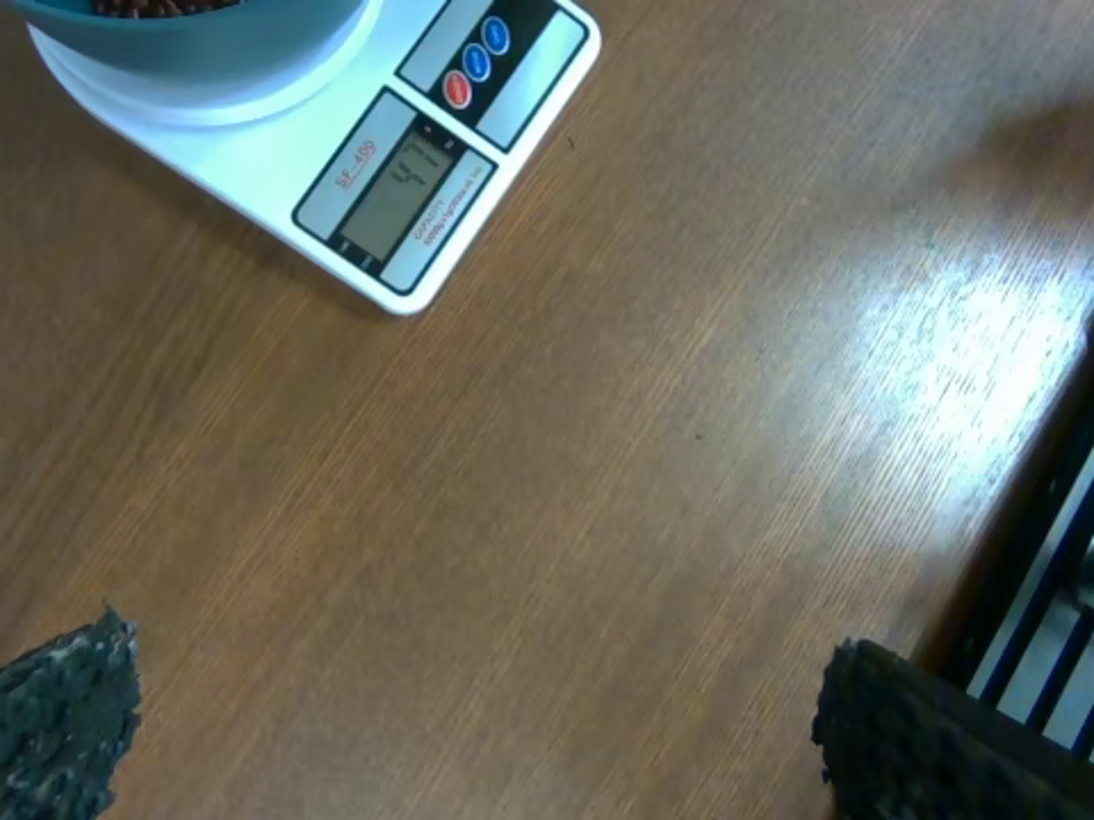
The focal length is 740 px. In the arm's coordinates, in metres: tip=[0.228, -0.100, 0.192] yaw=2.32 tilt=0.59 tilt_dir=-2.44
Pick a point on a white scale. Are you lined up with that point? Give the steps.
White scale: at (365, 149)
Spot straight below the gripper: (473, 564)
Gap right in the image ≈ -0.045 m
Gap up in the image ≈ 0.165 m
Image right, in the arm's axes = (cos(yaw), sin(yaw)) = (cos(2.32), sin(2.32)) = (-0.681, 0.732)
Image up, in the arm's axes = (-sin(yaw), cos(yaw)) = (-0.732, -0.681)
Move = gap right * image right + gap up * image up = -0.045 * (-0.681, 0.732) + 0.165 * (-0.732, -0.681) = (-0.090, -0.145) m
Goal = tip + move = (0.228, -0.100) + (-0.090, -0.145) = (0.138, -0.245) m
Length of the move = sqrt((-0.090)^2 + (-0.145)^2) = 0.171 m
Lined up (within 0.02 m)? 0.171 >= 0.02, so no
